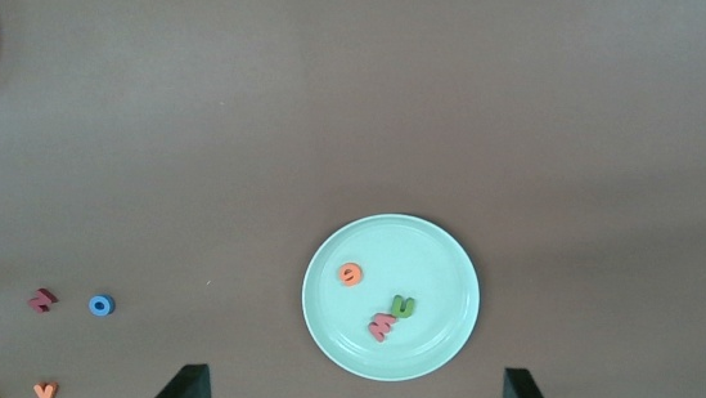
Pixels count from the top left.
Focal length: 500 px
<question>Quick check: width of the blue plate? I need it in mm.</question>
<answer>198 mm</answer>
